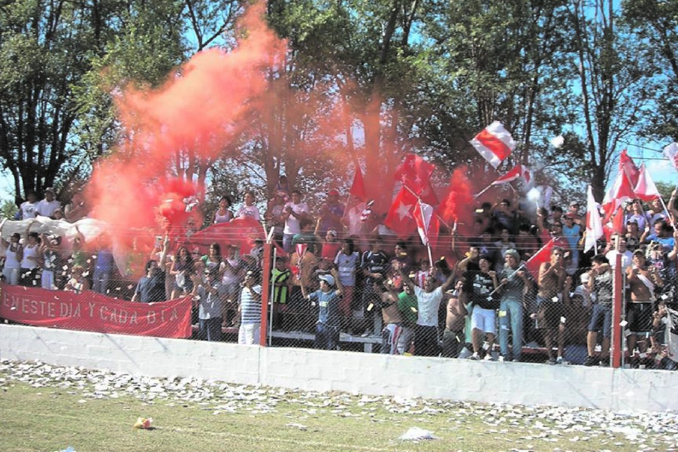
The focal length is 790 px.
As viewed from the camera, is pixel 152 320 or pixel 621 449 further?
pixel 152 320

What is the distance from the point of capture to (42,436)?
7.44 meters

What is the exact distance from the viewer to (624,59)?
18.0 meters

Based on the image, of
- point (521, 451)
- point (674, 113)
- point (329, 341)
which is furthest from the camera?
point (674, 113)

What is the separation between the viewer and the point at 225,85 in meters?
16.7

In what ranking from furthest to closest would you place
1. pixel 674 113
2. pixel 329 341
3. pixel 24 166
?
pixel 24 166
pixel 674 113
pixel 329 341

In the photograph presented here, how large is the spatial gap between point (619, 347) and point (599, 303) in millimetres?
640

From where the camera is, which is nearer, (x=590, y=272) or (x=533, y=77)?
(x=590, y=272)

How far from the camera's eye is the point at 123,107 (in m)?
17.0

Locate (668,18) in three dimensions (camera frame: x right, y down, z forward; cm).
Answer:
(728, -457, 1744)

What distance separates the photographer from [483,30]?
17.3 m

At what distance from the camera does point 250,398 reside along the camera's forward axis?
1010cm

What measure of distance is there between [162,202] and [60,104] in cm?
774

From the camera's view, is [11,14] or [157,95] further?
[11,14]

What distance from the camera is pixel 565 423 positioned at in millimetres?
8969

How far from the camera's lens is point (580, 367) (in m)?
9.86

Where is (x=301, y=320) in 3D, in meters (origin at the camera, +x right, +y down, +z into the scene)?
(-0.53, 1.37, 11.41)

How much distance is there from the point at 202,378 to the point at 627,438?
19.0ft

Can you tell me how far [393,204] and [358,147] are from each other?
457 cm

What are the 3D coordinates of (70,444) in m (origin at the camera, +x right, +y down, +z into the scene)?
(-2.43, 1.98, 7.14)

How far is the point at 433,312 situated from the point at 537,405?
6.23ft

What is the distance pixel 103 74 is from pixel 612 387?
41.1 feet

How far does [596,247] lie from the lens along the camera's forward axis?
1177 cm
